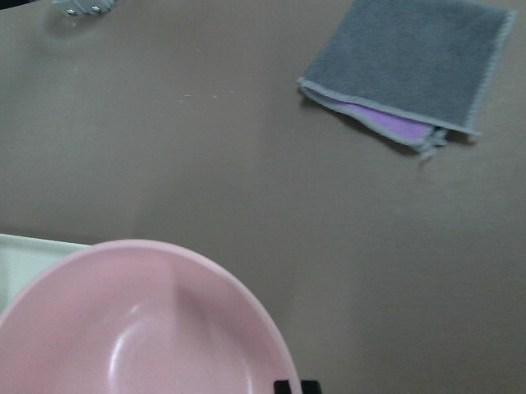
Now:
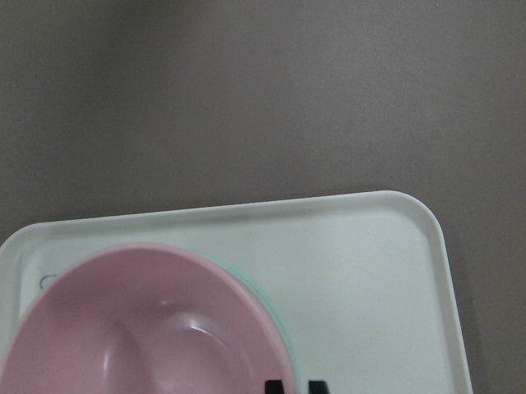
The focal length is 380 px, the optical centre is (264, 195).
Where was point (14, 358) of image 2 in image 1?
out of view
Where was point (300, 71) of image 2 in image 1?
[98, 139]
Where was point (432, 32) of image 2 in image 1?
[200, 120]
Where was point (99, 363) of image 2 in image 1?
out of view
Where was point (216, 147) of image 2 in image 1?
[26, 190]
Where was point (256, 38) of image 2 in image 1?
[81, 110]
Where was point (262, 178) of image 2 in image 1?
[43, 220]
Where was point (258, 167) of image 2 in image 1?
[44, 211]
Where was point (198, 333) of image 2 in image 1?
out of view
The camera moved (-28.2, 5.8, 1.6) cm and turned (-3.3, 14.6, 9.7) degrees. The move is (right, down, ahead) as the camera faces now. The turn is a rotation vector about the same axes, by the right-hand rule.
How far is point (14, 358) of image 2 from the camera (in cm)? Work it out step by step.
Same point in image 1: out of view, so can't triangulate
Estimated depth ≈ 18.8 cm
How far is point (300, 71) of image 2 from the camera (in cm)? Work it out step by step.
Same point in image 1: (98, 139)
Lens distortion: small
Corrected for the turn = (98, 139) rotated by (3.3, -14.6, -9.7) degrees = (-48, 148)
Disparity in x = -48 - 300 = -348 px
Pixels from centre = -48 - 264 = -312 px
Depth = (focal length * move right - pixels from centre * move ahead) / disparity = (380 * (-28.2) - (-312) * 1.6) / (-348) = (-10716 - (-499.2)) / (-348) = -10216.8 / (-348) = 29.4 cm
